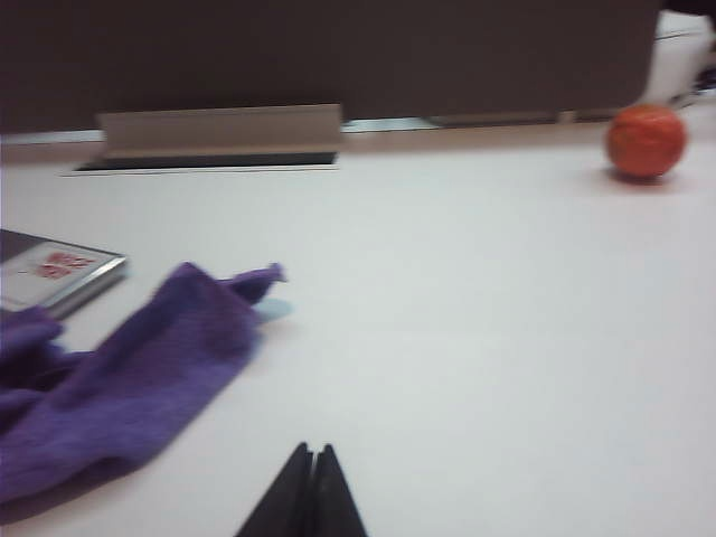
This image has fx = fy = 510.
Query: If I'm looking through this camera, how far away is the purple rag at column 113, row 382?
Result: about 30.2cm
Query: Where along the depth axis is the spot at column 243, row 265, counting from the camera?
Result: about 45.3cm
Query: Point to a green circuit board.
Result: I don't see a green circuit board.
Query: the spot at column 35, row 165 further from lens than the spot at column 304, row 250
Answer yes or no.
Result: yes
